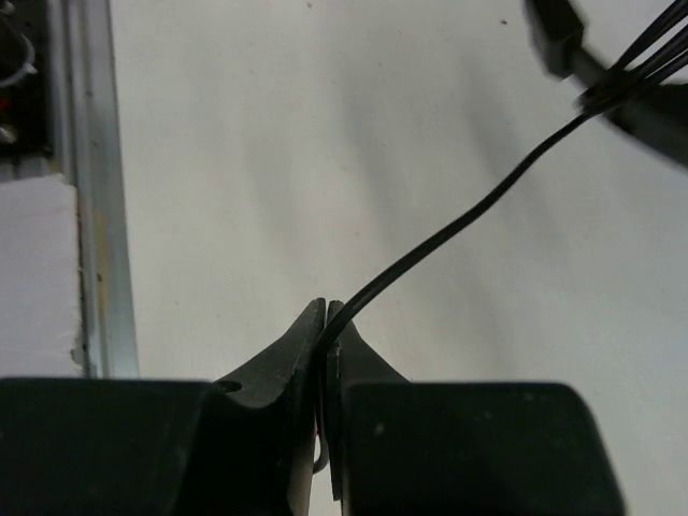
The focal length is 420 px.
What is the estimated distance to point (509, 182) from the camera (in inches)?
15.58

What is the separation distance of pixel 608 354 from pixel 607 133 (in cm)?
22.1

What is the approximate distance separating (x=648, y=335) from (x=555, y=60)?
0.30m

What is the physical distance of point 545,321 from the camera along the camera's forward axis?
1.197ft

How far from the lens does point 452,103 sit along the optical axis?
42.2cm

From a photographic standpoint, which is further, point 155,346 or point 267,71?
point 267,71

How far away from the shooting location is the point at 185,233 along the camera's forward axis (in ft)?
1.23

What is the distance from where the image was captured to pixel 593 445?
0.103 feet

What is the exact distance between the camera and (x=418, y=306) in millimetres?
364

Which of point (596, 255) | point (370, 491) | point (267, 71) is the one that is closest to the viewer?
point (370, 491)

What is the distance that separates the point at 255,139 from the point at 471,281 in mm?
241

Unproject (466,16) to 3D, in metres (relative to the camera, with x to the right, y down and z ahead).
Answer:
(0.132, -0.270, 0.454)

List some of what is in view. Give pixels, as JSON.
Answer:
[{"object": "cord", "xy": [450, 230]}]

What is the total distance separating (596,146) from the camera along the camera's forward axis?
0.41 m

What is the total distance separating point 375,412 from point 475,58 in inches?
19.10

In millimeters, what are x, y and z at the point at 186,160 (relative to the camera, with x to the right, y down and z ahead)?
(-148, -97, 393)

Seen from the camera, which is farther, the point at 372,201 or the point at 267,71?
the point at 267,71

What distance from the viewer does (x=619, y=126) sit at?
17.2 cm
